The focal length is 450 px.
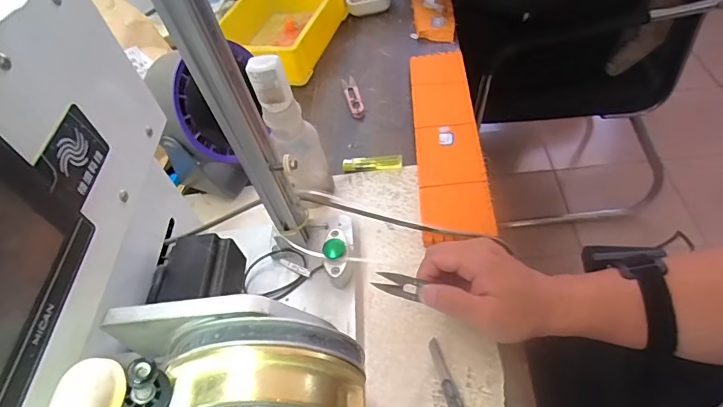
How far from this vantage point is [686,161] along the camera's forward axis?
1.32m

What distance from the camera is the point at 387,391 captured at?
40.9 centimetres

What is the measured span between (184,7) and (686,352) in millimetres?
473

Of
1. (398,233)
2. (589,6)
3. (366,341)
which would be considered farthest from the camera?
(589,6)

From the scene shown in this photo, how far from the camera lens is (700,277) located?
0.36 metres

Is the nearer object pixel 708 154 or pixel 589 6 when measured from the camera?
pixel 589 6

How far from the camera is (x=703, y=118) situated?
1.30 meters

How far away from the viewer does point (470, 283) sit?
39.2 cm

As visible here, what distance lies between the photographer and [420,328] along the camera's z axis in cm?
44.6

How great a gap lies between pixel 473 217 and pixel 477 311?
0.15m

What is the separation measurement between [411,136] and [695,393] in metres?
0.40

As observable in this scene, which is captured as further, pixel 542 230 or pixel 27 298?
pixel 542 230

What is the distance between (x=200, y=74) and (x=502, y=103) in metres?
0.74

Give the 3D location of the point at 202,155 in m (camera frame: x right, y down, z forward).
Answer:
(-0.185, -0.056, 0.520)

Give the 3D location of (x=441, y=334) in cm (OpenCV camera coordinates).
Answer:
(7.9, 12.9, 43.9)

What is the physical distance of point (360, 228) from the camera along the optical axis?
52.5cm

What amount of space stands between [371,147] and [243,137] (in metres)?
0.27

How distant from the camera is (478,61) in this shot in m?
0.85

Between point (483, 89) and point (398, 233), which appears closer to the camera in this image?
point (398, 233)

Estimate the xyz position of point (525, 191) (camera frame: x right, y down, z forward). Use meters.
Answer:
(0.489, -0.035, 1.331)

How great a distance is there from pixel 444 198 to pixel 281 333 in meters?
0.32

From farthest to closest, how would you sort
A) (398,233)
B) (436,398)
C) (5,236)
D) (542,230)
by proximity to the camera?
(542,230)
(398,233)
(436,398)
(5,236)

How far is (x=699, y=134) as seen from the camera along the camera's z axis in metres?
1.30
